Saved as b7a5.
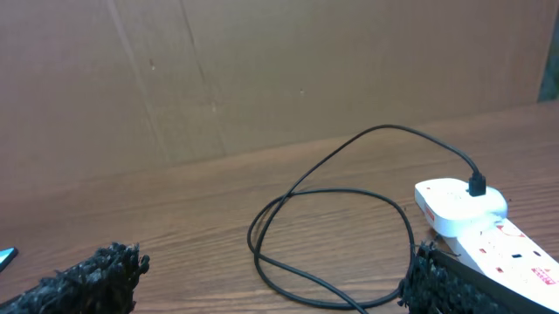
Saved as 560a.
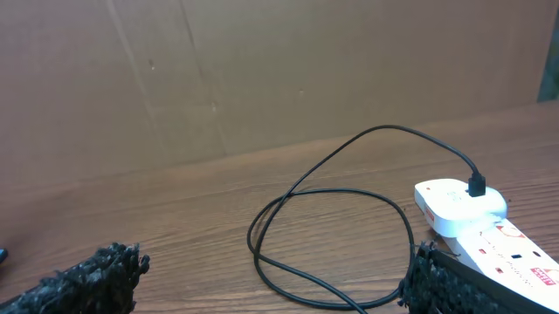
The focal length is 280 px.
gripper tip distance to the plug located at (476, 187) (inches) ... 11
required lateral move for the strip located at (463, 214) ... right
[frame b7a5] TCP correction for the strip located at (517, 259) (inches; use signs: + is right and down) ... +8, +5
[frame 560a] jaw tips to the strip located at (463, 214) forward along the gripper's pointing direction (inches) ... 6
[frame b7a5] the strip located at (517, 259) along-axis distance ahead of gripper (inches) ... 5
